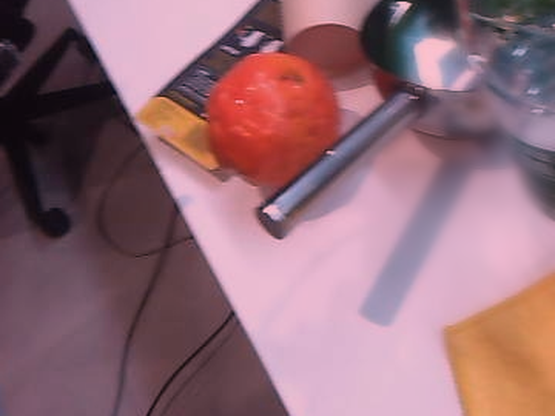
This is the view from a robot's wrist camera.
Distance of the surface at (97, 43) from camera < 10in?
no
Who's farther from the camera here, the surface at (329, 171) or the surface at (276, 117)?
surface at (276, 117)
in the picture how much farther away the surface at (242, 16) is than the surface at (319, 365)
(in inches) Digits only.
6.6
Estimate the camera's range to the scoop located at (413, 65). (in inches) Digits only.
15.1
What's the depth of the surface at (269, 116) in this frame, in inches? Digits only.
14.5
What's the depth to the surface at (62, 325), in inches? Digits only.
64.1
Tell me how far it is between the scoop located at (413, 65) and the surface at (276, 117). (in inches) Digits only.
3.3
